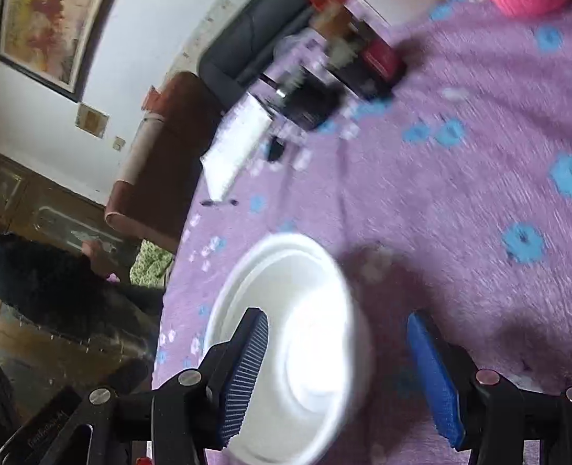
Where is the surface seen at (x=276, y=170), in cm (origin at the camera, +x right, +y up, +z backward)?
(-1.2, 7.2, -37.8)

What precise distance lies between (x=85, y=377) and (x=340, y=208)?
328.7cm

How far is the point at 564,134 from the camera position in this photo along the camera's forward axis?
117 mm

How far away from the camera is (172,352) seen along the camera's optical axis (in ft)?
1.44

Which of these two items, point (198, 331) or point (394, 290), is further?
point (198, 331)

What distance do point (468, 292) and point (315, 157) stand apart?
21.3 cm

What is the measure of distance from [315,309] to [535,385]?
0.509ft

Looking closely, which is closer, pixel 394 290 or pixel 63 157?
pixel 394 290

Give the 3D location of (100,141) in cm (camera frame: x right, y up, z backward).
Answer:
(-161.2, 75.5, -235.8)

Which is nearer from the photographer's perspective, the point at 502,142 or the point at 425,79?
the point at 502,142

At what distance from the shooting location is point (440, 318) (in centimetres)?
15.1

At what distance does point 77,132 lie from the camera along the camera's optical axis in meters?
2.26

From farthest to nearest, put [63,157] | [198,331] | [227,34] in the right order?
[63,157], [227,34], [198,331]

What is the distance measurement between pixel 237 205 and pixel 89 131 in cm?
254.7

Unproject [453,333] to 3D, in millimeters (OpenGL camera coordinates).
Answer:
(83, -52, -141)

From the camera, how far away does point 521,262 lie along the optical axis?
0.407 ft

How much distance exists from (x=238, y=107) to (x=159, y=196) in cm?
90.9

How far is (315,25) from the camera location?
227 mm

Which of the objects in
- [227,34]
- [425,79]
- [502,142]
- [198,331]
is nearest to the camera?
[502,142]

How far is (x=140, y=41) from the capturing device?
1545mm

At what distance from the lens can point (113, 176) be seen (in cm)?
280.2

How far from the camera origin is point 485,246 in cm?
14.3

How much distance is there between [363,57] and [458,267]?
0.18m
